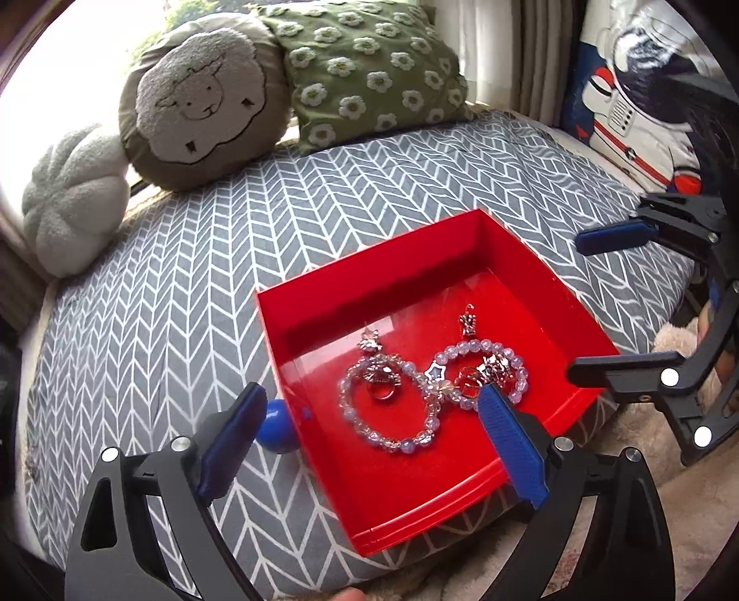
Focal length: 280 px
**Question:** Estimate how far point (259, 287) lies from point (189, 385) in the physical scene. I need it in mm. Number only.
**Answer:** 116

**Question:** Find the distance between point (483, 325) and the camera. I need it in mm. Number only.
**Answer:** 217

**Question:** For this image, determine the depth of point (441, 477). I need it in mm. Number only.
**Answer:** 155

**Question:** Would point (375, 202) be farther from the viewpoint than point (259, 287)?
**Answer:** Yes.

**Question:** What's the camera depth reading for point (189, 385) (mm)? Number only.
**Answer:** 207

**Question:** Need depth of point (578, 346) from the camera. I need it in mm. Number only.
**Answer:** 173

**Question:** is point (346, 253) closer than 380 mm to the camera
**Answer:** Yes.

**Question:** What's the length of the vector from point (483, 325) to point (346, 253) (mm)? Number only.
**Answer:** 148

